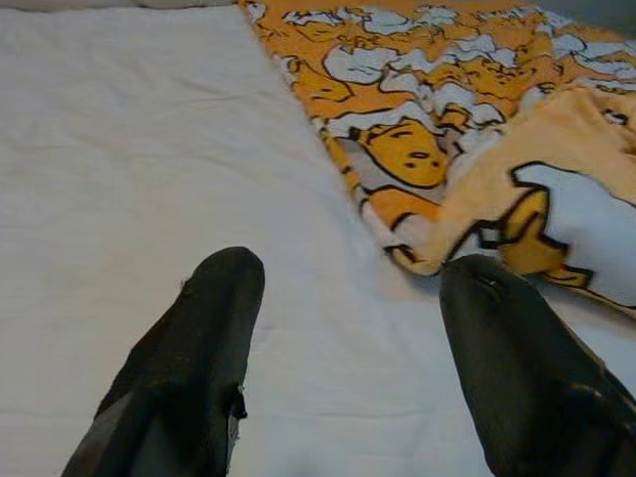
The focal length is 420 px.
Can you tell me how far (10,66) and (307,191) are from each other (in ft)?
1.82

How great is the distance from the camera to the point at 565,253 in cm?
30.2

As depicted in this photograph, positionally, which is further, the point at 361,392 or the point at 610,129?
the point at 610,129

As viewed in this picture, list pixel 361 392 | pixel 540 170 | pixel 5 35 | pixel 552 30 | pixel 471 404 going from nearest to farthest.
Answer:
pixel 471 404 → pixel 361 392 → pixel 540 170 → pixel 5 35 → pixel 552 30

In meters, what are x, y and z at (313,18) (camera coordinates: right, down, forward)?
(-0.009, -0.485, 0.909)

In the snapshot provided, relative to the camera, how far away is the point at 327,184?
0.44 metres

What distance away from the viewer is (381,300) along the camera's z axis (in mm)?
323

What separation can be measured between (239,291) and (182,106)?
21.67 inches

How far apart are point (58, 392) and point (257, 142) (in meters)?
0.34

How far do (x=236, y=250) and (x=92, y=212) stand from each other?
345 mm

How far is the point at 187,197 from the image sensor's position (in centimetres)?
41.3

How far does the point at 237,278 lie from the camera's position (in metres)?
0.09

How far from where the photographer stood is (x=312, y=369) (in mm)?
278

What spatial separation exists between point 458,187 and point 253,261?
0.26 meters

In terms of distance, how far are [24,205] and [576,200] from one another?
0.48 meters

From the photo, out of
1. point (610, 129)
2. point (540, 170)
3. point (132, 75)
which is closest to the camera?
point (540, 170)

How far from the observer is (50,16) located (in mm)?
843

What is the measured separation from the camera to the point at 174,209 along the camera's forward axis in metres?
0.40

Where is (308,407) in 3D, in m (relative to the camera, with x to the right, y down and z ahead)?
(-0.006, 0.106, 0.259)

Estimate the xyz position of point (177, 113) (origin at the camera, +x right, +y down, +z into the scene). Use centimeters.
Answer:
(-18.9, -16.9, 55.5)

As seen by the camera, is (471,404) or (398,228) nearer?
(471,404)

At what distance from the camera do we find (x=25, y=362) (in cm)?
26.5

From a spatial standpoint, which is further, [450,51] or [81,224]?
[450,51]
